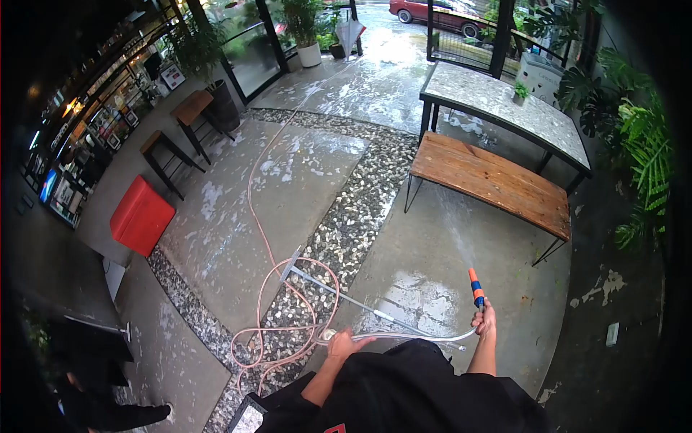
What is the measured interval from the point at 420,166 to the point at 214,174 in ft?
6.97

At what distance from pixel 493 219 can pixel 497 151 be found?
1.02m

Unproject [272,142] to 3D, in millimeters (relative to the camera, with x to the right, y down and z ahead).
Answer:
(-779, -893, 2166)

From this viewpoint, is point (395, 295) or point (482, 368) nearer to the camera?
point (482, 368)

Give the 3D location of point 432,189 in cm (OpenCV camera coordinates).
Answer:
(65.6, -27.6, 155.3)

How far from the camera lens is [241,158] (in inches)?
84.04

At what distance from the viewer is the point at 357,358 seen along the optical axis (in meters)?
0.38

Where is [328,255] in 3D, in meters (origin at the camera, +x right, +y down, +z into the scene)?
(-0.111, 0.201, 1.511)

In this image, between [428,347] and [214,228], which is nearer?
[428,347]

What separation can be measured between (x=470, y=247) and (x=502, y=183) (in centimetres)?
54.3

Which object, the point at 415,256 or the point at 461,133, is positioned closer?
the point at 415,256

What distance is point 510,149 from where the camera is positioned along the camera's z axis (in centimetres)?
183.2

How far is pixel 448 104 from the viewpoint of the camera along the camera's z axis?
1048 millimetres

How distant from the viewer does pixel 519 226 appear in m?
1.31

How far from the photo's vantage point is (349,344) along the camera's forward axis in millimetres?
496

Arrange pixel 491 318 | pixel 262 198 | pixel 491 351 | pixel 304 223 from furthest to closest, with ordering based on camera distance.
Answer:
1. pixel 262 198
2. pixel 304 223
3. pixel 491 318
4. pixel 491 351

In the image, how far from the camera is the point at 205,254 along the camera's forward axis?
5.393 feet

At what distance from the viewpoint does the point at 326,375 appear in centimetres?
41.5

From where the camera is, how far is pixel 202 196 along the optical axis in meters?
2.00

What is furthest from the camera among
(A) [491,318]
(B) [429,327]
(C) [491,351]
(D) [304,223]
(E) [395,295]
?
(D) [304,223]

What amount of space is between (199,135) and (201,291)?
1.76 metres

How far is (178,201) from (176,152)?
0.63 m

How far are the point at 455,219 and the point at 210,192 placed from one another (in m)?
2.21
